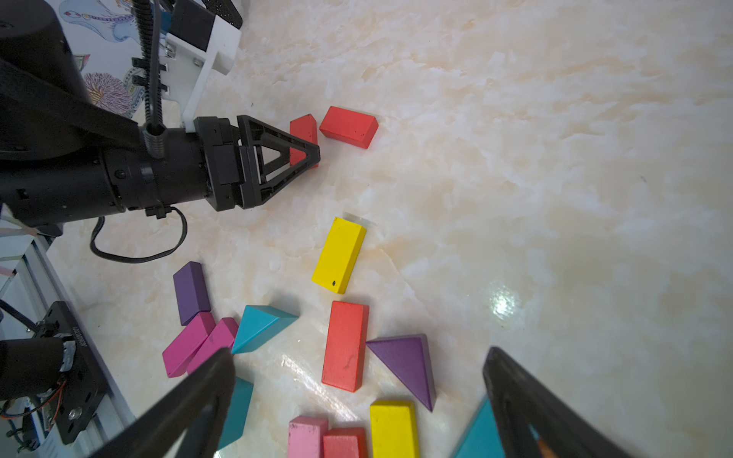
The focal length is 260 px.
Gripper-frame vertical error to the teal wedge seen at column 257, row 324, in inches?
down: 3.6 in
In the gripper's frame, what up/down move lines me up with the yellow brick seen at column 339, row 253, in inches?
down: 1.6 in
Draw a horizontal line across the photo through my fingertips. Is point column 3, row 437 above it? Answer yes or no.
no
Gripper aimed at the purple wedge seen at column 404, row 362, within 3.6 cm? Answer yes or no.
no
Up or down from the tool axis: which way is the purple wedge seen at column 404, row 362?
down
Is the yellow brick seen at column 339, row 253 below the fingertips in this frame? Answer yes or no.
no
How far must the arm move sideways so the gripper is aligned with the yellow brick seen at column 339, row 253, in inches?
left: 0.7 in
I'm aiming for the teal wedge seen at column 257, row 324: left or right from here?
left
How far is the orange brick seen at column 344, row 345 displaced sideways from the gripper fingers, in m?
left: 0.012 m
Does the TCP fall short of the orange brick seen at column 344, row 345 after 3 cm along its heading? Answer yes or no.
yes
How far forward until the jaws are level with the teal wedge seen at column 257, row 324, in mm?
about 101 mm
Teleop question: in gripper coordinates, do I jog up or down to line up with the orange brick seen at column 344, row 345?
down
